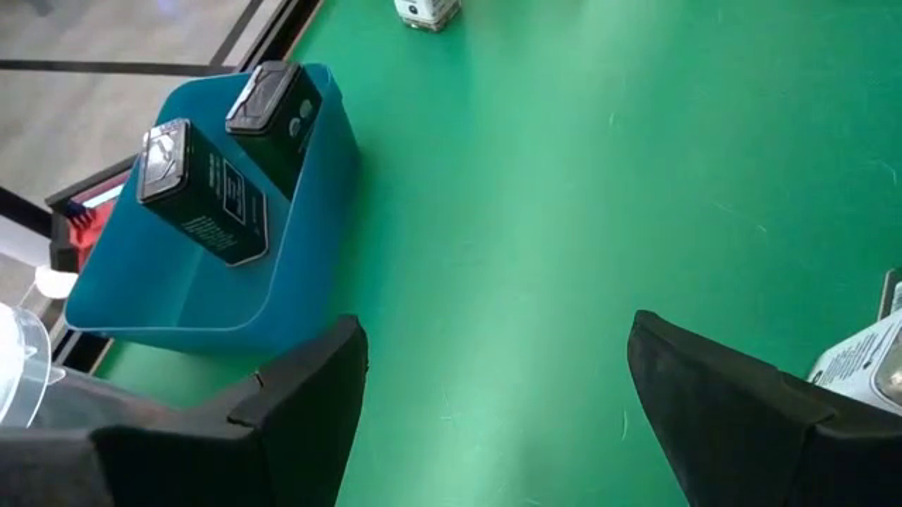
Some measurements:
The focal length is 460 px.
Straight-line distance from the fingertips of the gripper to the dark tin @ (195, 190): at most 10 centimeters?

no

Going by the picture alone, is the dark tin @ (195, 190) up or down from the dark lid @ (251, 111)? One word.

down

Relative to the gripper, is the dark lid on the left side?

yes

